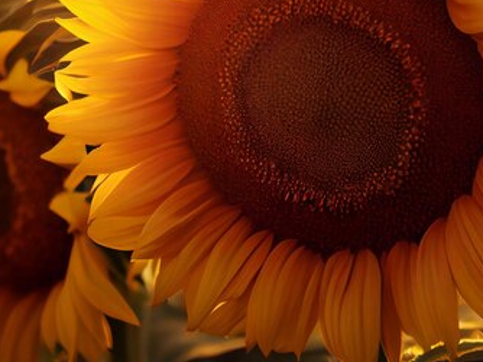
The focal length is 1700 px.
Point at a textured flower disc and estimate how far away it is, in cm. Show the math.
Position in the image: (331, 99)
Edge pixels: (207, 0), (456, 197)
Span in the image = √((456 − 207)² + (197 − 0)²) = 318 px
Physical span ≈ 13.7 cm
Distance from the camera = focal length × physical span / span in the image = 1700 × 13.7 / 318 = 73.2 cm
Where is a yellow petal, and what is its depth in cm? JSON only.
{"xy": [472, 270], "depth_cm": 71.9}
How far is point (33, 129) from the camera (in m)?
0.80
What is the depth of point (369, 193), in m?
0.74
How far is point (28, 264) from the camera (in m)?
0.81
